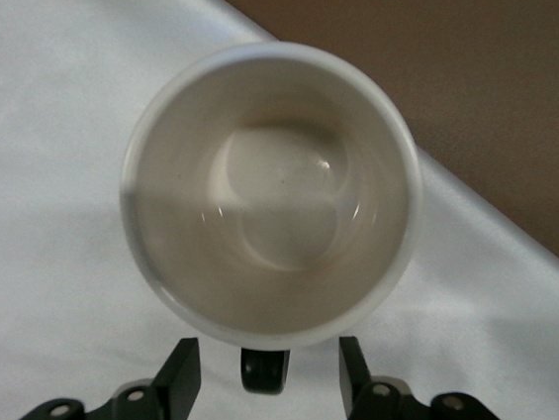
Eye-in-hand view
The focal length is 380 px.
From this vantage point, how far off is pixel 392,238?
13.6 cm.
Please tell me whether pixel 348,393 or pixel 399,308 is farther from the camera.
Pixel 399,308.
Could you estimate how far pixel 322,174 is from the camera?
16.8 cm.
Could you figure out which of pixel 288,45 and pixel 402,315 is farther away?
Pixel 402,315.
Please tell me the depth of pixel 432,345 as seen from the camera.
18.3 cm.
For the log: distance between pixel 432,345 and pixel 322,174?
10.0 cm.
